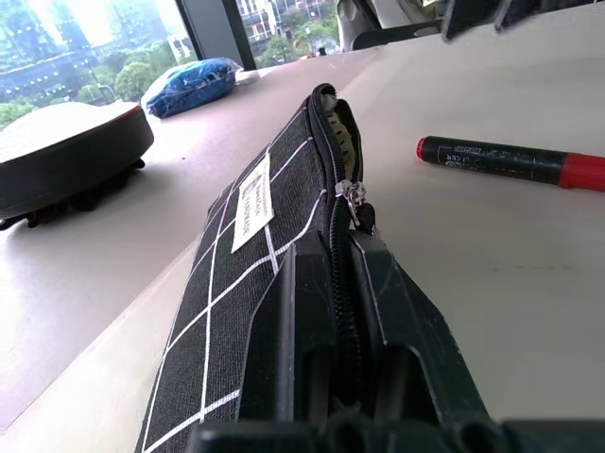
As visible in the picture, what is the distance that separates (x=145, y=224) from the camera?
309 mm

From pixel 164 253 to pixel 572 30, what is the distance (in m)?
0.50

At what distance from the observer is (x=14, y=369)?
0.20 meters

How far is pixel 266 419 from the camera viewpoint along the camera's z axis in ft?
0.20

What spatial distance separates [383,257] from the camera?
3.08 inches

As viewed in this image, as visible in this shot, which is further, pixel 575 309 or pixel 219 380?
pixel 575 309

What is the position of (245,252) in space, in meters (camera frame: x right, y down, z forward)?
(-0.023, 0.010, 0.147)

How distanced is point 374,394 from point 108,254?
270mm

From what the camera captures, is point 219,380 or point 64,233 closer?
point 219,380

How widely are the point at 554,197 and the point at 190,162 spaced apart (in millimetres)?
333

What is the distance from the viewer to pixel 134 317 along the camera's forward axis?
0.699ft

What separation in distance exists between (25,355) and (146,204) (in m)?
0.16

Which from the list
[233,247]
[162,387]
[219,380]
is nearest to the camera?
[219,380]

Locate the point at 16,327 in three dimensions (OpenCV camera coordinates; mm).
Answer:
(-183, 65, 235)

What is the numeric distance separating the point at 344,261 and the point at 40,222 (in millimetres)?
379

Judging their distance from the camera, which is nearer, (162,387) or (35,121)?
(162,387)

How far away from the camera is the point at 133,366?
182mm

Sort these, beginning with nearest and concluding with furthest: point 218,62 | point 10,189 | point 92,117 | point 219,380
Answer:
point 219,380 < point 10,189 < point 92,117 < point 218,62

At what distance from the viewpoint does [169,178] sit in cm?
38.1

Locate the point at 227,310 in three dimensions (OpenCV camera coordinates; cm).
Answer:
(-2.7, 3.0, 13.2)

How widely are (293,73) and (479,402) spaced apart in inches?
26.01

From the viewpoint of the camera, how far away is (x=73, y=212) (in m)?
0.37

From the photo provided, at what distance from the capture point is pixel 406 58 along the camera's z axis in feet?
1.73
